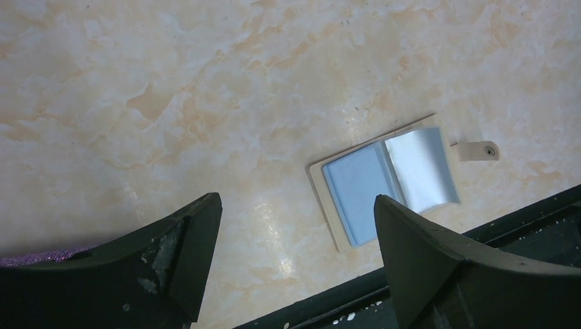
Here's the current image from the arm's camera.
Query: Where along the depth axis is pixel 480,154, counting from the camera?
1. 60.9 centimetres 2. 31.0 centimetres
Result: 2
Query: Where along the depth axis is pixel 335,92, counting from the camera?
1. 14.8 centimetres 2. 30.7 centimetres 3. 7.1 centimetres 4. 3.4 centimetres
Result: 2
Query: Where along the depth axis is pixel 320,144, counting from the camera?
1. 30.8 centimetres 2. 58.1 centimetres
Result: 1
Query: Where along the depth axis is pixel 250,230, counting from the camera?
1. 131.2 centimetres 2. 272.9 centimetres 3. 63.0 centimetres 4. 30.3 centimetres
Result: 4
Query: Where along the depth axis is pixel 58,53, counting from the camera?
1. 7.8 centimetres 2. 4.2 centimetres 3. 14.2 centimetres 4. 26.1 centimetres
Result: 4
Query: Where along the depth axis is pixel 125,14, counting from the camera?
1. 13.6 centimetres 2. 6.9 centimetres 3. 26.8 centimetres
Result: 3
